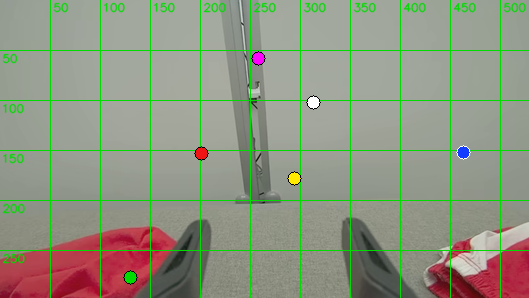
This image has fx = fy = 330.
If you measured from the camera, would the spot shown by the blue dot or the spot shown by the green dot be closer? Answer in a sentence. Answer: Of the spot shown by the blue dot and the spot shown by the green dot, the shallower in depth is the spot shown by the green dot.
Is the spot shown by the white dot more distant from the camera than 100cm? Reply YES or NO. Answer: NO.
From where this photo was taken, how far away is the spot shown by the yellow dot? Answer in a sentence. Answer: The photo places the spot shown by the yellow dot at a depth of 78.4cm.
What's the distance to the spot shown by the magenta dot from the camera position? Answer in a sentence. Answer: From the lens, the spot shown by the magenta dot is about 70.8cm away.
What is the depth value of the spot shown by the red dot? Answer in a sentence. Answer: Along the camera's viewing axis, the spot shown by the red dot is 77.2cm out.
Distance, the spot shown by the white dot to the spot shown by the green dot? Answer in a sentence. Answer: From the spot shown by the white dot to the spot shown by the green dot it is 59.4cm.
